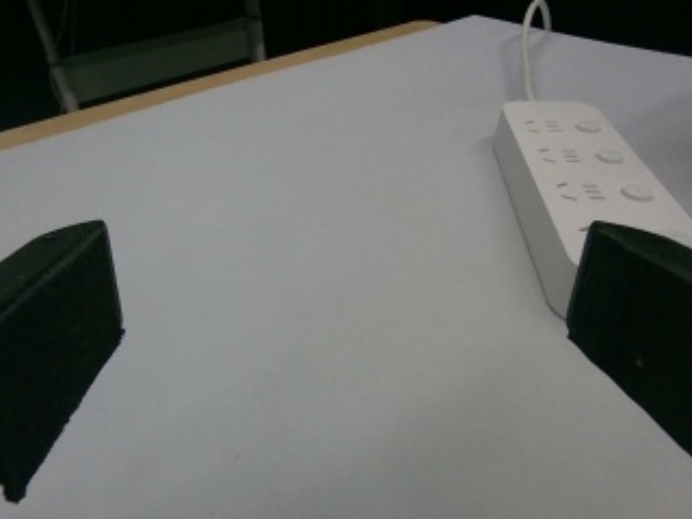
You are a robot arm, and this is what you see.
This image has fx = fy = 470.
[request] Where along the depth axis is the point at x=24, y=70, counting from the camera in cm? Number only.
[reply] 147.9
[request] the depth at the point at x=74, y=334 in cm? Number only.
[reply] 7.1
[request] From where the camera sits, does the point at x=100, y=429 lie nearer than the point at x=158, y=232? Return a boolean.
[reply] true
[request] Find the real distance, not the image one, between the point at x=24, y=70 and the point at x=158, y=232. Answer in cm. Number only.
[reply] 163.7
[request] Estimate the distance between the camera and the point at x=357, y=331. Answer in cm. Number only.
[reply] 23.3
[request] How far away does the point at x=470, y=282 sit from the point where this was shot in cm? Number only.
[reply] 26.1
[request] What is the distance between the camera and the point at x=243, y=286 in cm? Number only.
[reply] 25.8
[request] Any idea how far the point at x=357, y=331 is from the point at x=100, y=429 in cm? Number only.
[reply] 12.2
